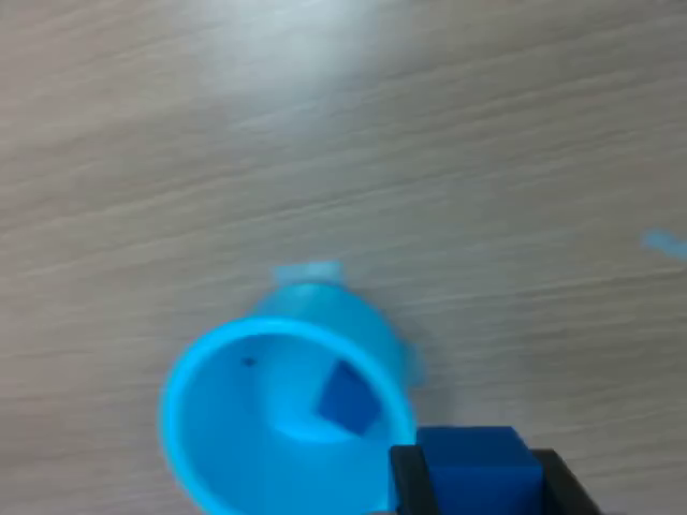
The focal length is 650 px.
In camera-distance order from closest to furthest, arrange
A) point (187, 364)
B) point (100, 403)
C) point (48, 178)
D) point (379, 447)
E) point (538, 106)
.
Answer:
point (187, 364), point (538, 106), point (379, 447), point (48, 178), point (100, 403)

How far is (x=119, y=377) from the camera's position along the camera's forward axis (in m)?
0.34

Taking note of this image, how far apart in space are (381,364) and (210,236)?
0.383 ft

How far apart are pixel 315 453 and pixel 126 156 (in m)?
0.17

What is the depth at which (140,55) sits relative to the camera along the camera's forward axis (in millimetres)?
296

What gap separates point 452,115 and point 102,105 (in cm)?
16.0

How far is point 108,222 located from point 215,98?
0.08 m

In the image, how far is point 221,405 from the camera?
0.30 meters

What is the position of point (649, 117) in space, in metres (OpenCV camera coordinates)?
(0.125, -0.058, 0.270)

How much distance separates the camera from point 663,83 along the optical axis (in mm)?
266

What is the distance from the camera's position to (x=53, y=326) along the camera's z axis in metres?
0.34

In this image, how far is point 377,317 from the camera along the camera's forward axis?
0.30 meters

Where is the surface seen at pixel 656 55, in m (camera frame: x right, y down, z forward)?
(0.125, -0.081, 0.263)

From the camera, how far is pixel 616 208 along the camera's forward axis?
0.28 metres

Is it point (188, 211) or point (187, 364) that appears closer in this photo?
point (187, 364)

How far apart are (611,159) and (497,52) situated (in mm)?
65

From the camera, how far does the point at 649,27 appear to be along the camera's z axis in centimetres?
26.1

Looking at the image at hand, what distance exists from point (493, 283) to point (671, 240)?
2.98 inches

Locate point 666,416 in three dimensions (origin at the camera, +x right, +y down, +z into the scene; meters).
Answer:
(0.148, 0.072, 0.303)

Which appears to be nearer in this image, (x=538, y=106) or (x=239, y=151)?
(x=538, y=106)

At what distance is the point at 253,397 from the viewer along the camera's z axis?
325mm

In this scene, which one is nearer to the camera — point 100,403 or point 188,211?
point 188,211

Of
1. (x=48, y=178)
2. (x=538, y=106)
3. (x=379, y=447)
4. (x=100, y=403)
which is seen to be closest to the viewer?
(x=538, y=106)
